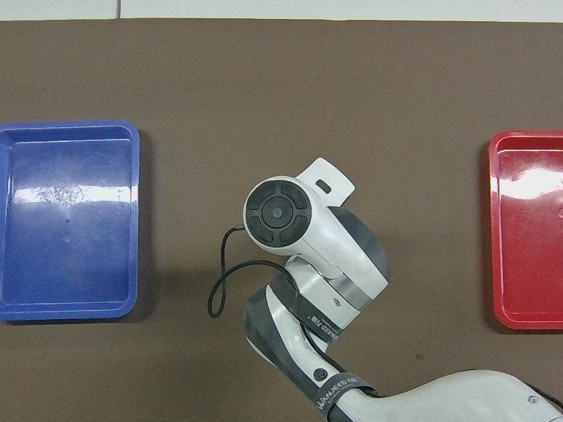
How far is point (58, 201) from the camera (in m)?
0.864
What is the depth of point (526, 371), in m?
0.832
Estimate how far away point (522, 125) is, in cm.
88.1
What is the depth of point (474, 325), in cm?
84.2
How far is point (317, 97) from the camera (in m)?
0.888
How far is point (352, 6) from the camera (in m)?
0.913
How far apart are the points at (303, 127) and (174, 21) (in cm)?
30.2
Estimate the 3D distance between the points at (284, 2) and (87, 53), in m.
0.365
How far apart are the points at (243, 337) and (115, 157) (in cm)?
38.5
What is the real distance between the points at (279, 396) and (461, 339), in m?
0.317
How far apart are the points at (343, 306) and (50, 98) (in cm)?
69.6
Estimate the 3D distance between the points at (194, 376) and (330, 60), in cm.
59.7
